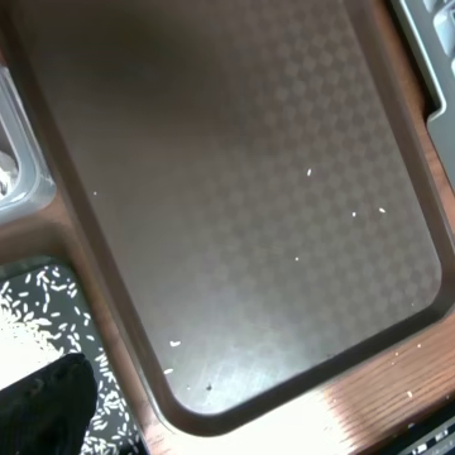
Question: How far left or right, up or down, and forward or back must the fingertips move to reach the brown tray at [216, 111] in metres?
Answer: 0.059 metres left, 0.008 metres up and 0.284 metres forward

